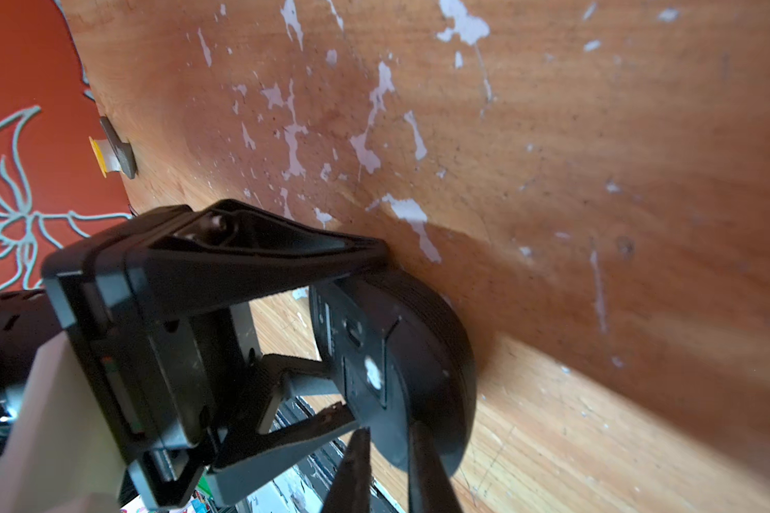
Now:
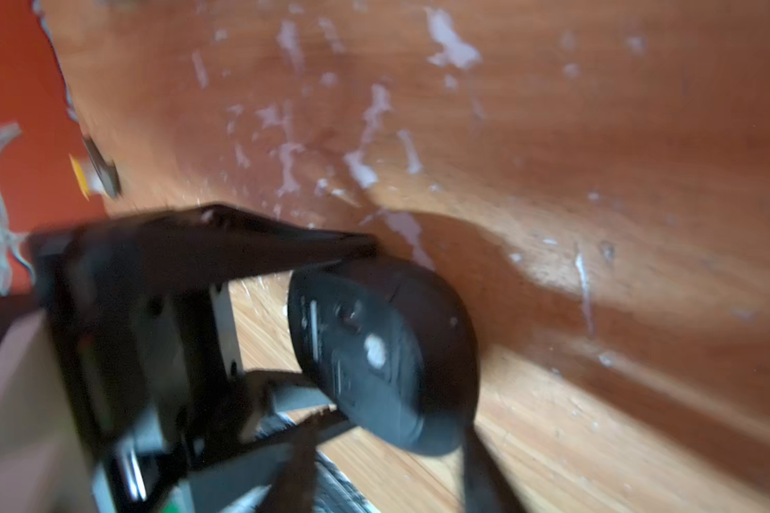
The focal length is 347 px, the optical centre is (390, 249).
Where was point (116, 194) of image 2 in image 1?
[133, 173]
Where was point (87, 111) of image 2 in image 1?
[102, 90]
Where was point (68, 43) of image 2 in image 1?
[80, 20]
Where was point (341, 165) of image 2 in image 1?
[345, 149]
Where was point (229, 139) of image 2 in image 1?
[236, 120]
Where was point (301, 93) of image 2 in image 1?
[305, 72]
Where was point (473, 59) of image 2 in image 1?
[483, 35]
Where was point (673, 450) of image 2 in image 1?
[687, 457]
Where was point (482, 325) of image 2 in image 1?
[488, 321]
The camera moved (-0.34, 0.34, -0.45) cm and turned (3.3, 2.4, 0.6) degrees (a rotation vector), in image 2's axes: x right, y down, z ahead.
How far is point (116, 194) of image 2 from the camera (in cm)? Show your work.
Match in image 1: (133, 173)
Lens distortion: small
Corrected for the turn = (133, 173) rotated by (-3.3, -2.4, -0.6) degrees = (112, 194)
Parallax in x = 112 − 116 = -4 px, too small to triangulate
Estimated depth ≈ 46.5 cm
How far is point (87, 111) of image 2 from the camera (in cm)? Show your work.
Match in image 1: (102, 90)
Lens distortion: small, but non-square pixels can throw off triangulation
Estimated depth ≈ 46.3 cm
